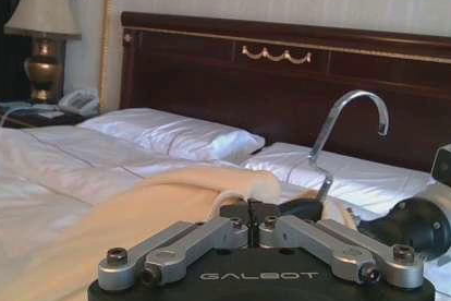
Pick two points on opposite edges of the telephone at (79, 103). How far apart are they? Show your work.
Physical size ≈ 21.8 cm
Opposite edges: (59, 103), (98, 103)
Size in the image = 98 − 59 = 39 px
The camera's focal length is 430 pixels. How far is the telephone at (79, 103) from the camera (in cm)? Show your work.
Depth = focal length × physical size ÷ size in the image = 430 × 21.8 ÷ 39 = 240.4 cm
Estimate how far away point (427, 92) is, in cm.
166.6
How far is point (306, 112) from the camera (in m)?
1.933
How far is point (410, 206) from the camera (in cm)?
46.2
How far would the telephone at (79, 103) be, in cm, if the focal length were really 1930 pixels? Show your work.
Depth = focal length × physical size ÷ size in the image = 1930 × 21.8 ÷ 39 = 1078.8 cm
